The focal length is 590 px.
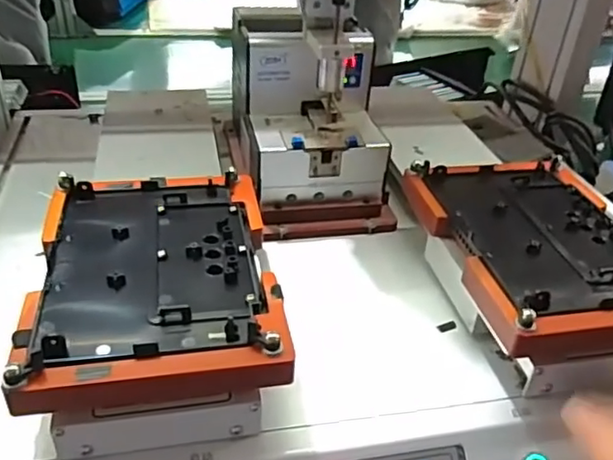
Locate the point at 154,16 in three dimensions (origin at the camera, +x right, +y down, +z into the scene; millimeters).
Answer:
(-435, -610, 1692)

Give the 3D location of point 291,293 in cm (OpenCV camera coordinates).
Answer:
(-1.2, 5.1, 47.9)

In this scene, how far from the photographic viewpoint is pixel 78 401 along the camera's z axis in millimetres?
333

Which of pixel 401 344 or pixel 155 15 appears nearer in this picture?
pixel 401 344

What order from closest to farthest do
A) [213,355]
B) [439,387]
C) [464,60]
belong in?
1. [213,355]
2. [439,387]
3. [464,60]

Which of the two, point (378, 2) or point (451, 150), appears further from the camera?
point (378, 2)

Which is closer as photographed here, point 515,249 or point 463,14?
point 515,249

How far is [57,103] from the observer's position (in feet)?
3.161

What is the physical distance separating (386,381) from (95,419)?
0.644ft

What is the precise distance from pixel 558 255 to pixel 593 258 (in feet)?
0.096

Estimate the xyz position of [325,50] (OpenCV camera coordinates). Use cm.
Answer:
(1.5, -14.6, 48.0)

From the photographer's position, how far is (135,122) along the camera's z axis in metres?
0.671

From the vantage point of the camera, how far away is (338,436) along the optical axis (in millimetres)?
383

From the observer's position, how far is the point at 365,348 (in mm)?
446

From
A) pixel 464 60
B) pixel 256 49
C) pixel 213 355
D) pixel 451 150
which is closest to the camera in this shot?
pixel 213 355

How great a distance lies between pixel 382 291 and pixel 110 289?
0.223 meters

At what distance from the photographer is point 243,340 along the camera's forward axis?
1.159ft

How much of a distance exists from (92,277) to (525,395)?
1.002 feet

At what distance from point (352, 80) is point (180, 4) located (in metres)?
1.361

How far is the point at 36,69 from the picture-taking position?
956 mm

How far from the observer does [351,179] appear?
55.9cm

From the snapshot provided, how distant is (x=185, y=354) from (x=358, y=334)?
0.157 metres

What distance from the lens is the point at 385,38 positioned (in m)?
1.358
